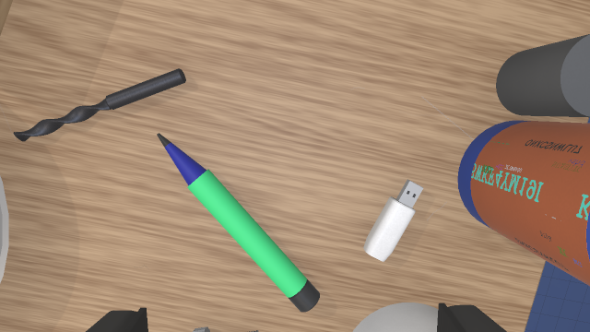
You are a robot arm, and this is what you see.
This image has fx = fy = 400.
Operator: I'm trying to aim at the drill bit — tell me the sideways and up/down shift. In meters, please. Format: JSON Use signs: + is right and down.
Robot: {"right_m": -0.090, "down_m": -0.047}
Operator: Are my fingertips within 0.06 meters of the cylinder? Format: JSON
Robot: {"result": false}
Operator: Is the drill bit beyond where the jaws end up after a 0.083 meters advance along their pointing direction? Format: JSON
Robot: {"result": true}
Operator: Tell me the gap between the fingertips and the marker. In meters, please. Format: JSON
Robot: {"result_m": 0.109}
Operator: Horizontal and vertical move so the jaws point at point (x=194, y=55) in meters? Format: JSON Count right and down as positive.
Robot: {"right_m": -0.049, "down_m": -0.070}
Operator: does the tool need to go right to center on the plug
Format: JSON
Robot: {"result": true}
